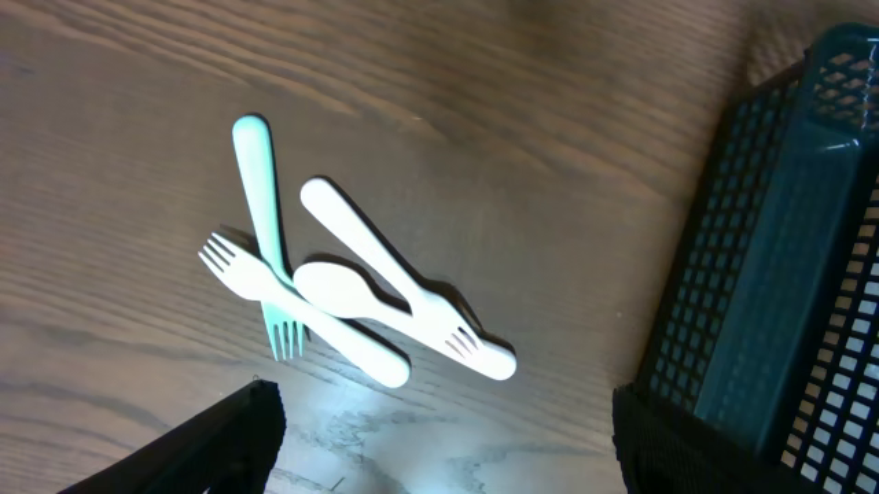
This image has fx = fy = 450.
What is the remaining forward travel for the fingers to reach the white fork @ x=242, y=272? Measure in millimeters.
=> approximately 178 millimeters
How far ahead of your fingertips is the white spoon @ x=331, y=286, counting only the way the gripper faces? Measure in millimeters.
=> approximately 181 millimeters
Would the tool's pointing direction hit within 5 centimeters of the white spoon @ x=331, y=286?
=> no
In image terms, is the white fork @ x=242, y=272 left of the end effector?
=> yes
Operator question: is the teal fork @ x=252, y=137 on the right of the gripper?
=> no
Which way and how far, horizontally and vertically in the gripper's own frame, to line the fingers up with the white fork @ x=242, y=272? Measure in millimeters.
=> 128 millimeters to the left, then 67 millimeters down
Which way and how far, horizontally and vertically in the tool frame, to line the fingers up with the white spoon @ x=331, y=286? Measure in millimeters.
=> 73 millimeters to the left, then 79 millimeters down
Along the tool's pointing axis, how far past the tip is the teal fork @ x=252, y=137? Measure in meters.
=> approximately 0.219 meters
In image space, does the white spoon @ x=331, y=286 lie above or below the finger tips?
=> above
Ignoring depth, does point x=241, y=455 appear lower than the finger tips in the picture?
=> yes
